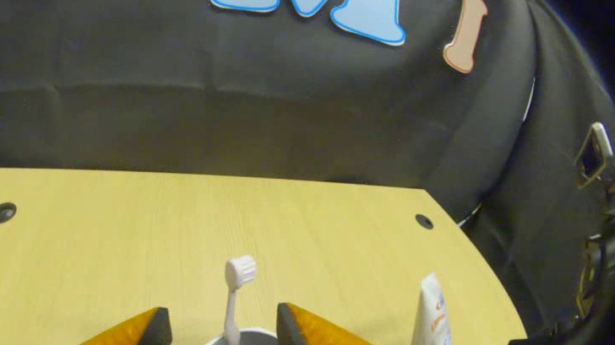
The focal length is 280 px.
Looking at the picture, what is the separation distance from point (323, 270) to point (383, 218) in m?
0.24

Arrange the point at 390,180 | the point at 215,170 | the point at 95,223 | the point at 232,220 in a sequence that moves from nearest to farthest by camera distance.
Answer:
1. the point at 95,223
2. the point at 232,220
3. the point at 215,170
4. the point at 390,180

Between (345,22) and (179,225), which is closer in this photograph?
(179,225)

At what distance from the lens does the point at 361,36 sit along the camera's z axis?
1.616ft

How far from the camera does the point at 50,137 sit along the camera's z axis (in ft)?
1.15

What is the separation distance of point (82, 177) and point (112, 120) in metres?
0.14

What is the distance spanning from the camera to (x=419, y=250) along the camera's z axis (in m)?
0.53

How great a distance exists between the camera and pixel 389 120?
626 millimetres

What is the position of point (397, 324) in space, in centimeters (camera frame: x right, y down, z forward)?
(16.0, 24.9, 34.1)

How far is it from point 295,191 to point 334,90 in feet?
0.83

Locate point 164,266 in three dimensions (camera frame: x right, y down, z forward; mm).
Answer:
(-181, 140, 295)

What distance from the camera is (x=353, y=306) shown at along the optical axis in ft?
1.14

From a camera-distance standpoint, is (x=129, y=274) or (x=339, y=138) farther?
(x=339, y=138)

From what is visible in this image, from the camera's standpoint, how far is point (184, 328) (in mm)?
231

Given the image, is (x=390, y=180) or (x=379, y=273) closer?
(x=379, y=273)

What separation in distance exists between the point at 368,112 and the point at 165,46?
44.1cm

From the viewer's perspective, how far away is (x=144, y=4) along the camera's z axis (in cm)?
32.5

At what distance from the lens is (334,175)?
65.6 cm

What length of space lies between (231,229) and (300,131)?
10.89 inches

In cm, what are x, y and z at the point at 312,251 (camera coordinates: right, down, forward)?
(1.4, 14.3, 42.2)

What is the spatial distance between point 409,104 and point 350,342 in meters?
0.63

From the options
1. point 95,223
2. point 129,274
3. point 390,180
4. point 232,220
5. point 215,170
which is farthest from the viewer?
point 390,180

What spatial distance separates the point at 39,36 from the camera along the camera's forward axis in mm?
248
